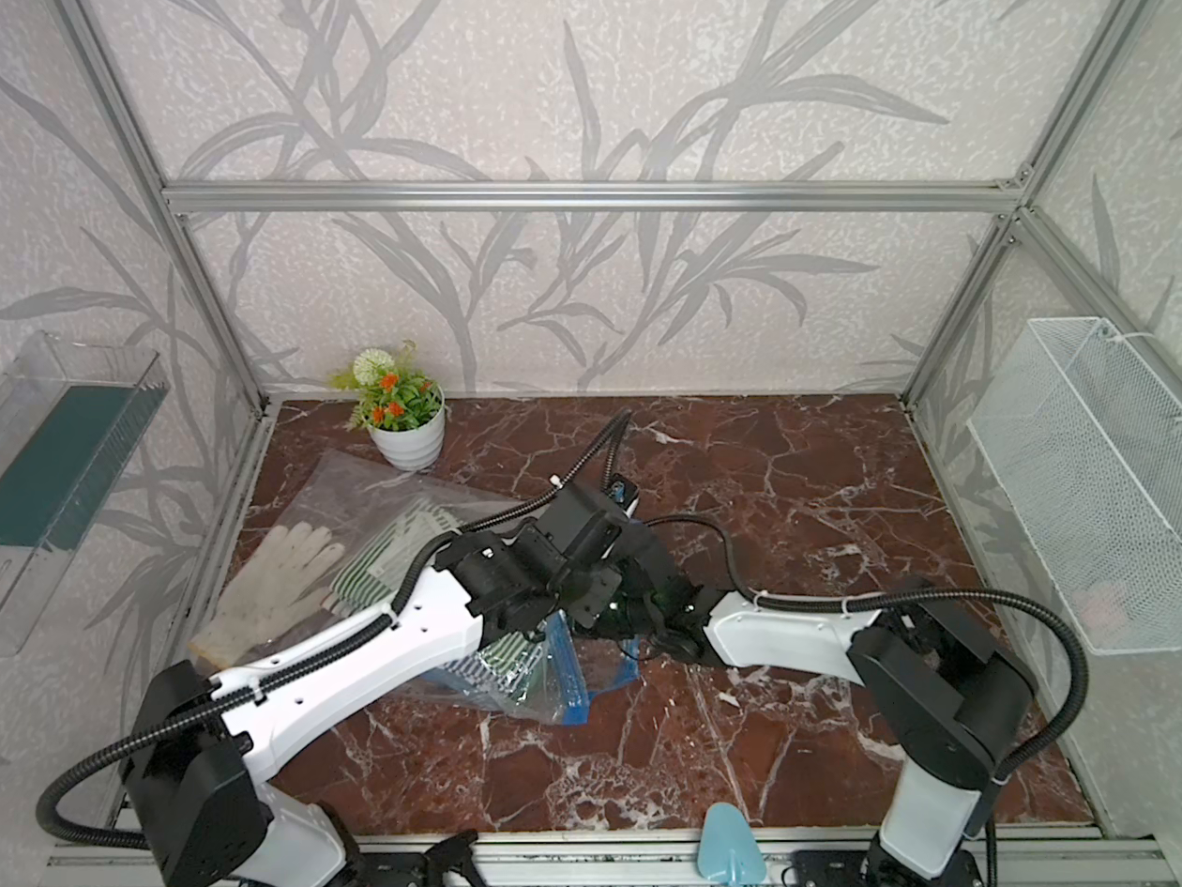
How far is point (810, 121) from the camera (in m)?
0.912
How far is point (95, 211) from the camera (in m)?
0.858
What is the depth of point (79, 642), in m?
0.834
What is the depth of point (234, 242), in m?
1.035
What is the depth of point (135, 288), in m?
0.935
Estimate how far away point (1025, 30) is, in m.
0.825
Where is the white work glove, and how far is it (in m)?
(290, 558), 1.016 m
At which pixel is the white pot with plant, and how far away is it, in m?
(401, 406), 1.004 m
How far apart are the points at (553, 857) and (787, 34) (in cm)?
100.2
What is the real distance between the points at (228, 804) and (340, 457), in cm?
78.2
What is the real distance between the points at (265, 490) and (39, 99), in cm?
57.5
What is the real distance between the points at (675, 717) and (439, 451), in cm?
55.3
